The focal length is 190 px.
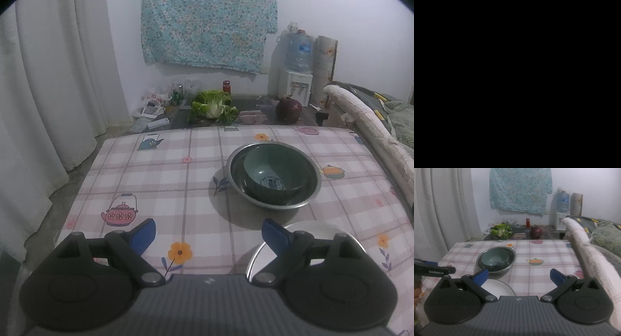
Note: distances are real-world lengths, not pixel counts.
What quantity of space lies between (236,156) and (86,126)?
4.831ft

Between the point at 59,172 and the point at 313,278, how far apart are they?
145.1 centimetres

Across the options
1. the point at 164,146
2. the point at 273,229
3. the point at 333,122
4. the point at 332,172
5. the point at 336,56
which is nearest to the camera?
the point at 273,229

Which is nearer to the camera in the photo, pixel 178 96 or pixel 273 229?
pixel 273 229

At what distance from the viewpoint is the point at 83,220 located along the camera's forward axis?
312 mm

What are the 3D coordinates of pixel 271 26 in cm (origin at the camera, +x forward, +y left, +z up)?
(141.7, -63.3, 149.1)

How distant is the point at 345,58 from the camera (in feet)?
4.630

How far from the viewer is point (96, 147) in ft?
4.626

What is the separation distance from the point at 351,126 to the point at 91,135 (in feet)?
5.651

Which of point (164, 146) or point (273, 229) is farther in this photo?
point (164, 146)

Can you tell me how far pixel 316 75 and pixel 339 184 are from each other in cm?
182.7

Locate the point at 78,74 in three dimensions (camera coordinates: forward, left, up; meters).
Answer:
(1.112, 1.021, 0.799)

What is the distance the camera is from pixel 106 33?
41.16 inches

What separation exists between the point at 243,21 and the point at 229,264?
203.8cm

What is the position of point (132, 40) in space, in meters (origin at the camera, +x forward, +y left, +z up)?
(1.400, 0.721, 1.285)

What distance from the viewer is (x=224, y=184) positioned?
0.367m

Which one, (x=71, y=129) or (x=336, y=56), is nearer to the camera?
(x=71, y=129)

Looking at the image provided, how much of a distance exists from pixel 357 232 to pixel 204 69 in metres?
1.999

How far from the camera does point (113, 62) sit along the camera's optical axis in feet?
4.031

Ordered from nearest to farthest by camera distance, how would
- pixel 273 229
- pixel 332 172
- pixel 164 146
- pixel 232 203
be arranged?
pixel 273 229 < pixel 232 203 < pixel 332 172 < pixel 164 146

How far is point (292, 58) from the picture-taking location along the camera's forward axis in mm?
1491

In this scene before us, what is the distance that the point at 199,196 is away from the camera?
346mm

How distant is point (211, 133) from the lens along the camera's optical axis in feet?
1.644
